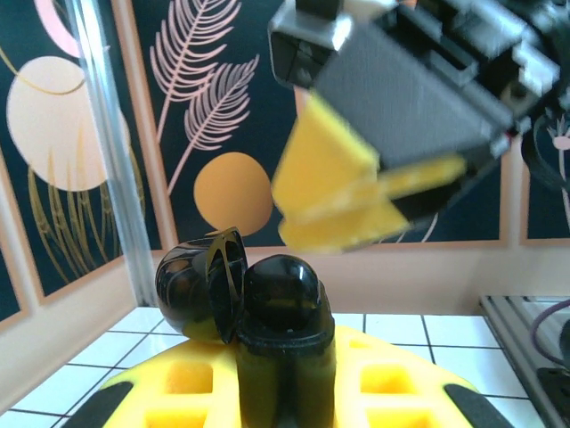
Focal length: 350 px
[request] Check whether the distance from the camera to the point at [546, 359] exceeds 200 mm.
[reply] yes
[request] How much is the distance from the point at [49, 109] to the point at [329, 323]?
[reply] 747 mm
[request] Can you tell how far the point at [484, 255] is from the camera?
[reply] 648 mm
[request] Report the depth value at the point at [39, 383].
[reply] 564 mm
